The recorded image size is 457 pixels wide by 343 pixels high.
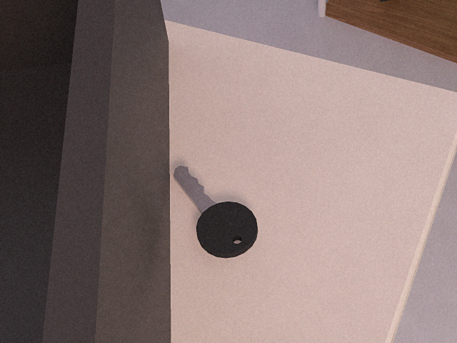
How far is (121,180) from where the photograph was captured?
21.6 cm

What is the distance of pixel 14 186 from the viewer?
341mm

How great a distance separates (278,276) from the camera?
1.000ft

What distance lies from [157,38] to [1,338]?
151mm

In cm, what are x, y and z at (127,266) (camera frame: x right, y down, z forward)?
(-3.0, 2.8, 21.2)

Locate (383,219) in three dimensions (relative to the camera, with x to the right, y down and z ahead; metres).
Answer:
(0.068, 0.021, 0.317)

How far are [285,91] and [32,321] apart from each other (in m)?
0.17

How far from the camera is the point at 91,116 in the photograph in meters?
0.20

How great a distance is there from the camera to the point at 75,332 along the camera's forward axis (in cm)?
16.6

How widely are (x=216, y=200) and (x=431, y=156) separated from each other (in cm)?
10.2

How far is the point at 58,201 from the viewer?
0.19 m

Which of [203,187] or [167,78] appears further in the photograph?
[167,78]

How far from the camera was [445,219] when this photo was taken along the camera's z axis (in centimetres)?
129.7

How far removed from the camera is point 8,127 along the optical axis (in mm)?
364

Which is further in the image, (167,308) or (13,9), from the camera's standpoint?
(13,9)

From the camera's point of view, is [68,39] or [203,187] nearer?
[203,187]

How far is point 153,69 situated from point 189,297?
0.329 feet

